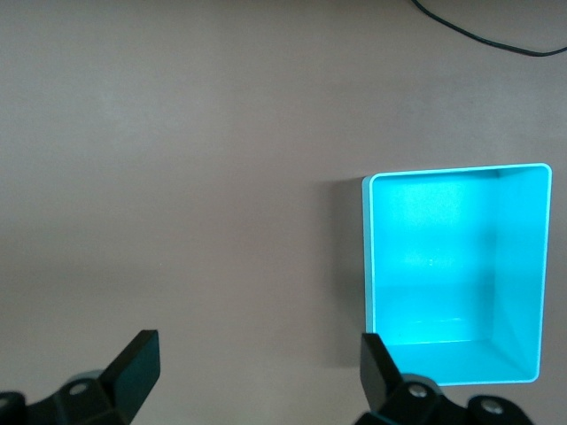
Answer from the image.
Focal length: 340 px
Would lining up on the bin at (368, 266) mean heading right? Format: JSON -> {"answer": true}
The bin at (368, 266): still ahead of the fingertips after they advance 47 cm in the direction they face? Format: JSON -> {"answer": false}
